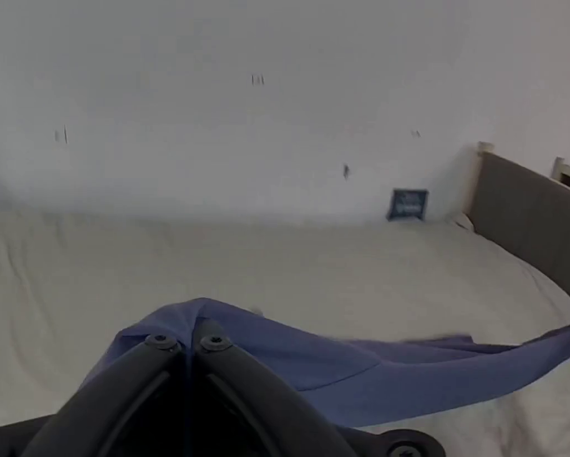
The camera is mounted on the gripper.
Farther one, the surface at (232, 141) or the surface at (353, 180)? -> the surface at (353, 180)
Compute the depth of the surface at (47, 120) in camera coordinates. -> around 785 mm
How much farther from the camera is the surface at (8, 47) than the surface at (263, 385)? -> around 550 mm
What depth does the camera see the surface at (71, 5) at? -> around 640 mm
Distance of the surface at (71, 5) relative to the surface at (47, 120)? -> around 401 mm
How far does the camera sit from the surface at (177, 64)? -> around 826 mm
